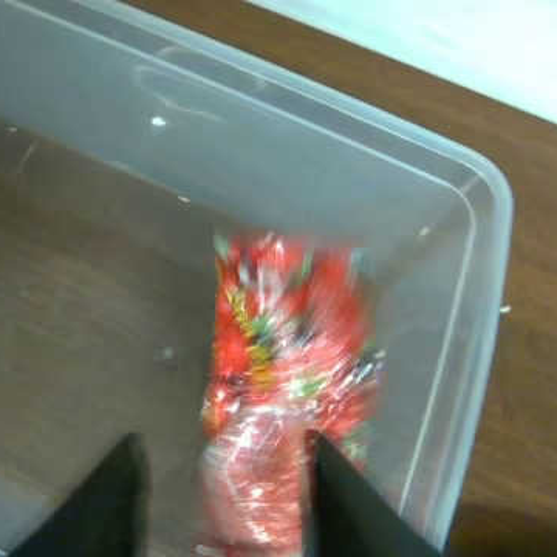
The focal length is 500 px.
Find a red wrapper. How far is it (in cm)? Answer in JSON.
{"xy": [294, 373], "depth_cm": 22.6}
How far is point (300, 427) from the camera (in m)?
0.221
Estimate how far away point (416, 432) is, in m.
0.156
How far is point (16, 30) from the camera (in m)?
0.229
